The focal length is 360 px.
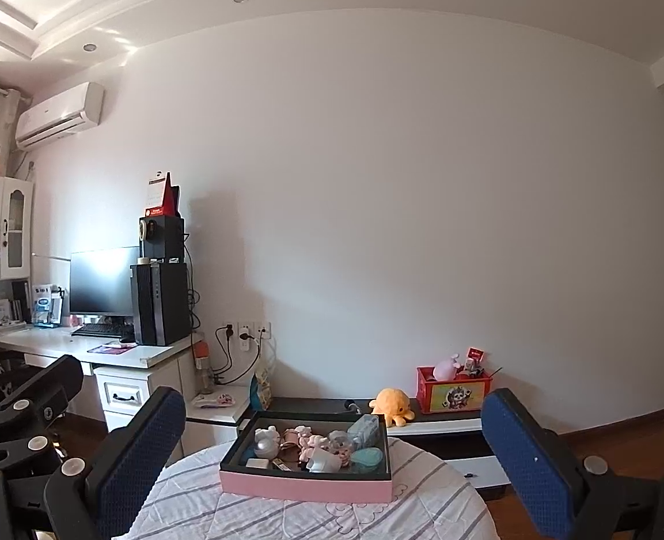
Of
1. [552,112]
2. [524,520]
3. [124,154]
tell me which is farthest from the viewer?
[124,154]

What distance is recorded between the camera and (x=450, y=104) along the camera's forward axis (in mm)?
1676

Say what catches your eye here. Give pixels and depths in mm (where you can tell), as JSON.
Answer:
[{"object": "monitor", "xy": [102, 282], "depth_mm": 1617}, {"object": "orange plush toy", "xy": [393, 406]}, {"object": "low dark cabinet", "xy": [447, 423], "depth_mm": 1340}, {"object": "white desk", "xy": [107, 354], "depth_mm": 1251}, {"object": "red box", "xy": [453, 392], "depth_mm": 1454}]

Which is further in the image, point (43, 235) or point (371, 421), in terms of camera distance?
point (43, 235)

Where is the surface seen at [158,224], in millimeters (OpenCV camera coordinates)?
(-784, -215, 1470)

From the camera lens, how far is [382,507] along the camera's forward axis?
454 mm

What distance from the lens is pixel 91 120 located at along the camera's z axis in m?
1.749

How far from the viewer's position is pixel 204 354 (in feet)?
5.329

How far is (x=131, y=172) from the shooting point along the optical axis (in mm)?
1788

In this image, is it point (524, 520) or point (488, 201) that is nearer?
point (524, 520)

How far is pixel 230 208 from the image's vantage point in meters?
1.741

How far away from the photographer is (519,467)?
0.083 metres

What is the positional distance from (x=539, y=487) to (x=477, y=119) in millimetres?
1956

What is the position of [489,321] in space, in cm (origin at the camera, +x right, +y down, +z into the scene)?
(79.2, 25.0, 165.5)

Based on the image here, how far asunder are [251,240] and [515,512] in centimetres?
179.9

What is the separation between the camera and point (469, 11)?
1.591 m

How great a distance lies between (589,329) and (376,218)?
137.4 centimetres

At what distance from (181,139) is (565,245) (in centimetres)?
218.7
